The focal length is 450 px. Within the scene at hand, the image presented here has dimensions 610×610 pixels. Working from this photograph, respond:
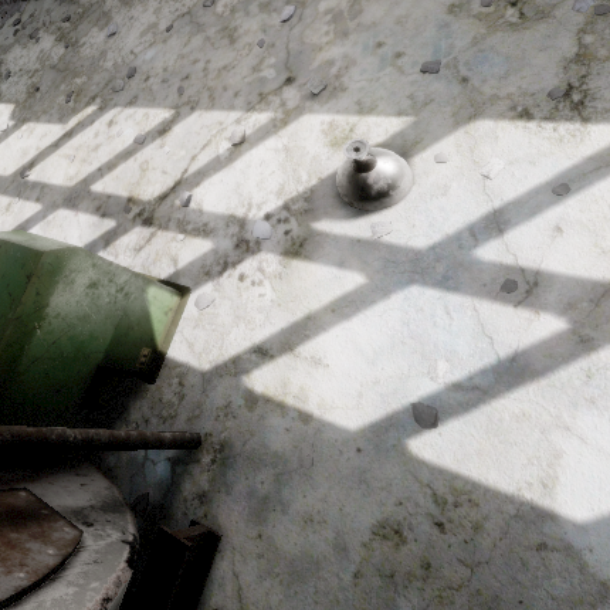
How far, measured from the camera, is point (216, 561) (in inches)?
128

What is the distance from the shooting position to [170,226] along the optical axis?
4.26 metres

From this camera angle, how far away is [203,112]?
14.8 feet

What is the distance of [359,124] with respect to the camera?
146 inches

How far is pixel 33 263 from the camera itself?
2.83 metres

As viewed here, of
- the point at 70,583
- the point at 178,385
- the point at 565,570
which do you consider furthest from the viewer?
the point at 178,385

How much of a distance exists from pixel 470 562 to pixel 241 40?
4909 mm

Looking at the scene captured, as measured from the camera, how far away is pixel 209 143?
171 inches

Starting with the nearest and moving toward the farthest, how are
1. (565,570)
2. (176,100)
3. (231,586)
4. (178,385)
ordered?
(565,570)
(231,586)
(178,385)
(176,100)

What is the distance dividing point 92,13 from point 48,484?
20.2 ft

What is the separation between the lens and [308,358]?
3.36 m

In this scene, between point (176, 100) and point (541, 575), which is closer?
point (541, 575)

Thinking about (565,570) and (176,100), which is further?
(176,100)

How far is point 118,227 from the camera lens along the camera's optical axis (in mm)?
4549

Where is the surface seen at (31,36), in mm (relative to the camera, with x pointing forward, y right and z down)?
(6498, -4176, -4117)

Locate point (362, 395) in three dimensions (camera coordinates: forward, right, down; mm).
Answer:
(3134, 383, 589)

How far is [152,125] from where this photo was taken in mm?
4783

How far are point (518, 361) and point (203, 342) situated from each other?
2.33 metres

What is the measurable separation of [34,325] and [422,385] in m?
2.50

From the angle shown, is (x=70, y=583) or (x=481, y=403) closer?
(x=70, y=583)

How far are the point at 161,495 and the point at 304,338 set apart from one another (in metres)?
1.61

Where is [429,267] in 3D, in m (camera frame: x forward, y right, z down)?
(3.17, 0.86, -0.28)

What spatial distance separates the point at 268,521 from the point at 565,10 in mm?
4251
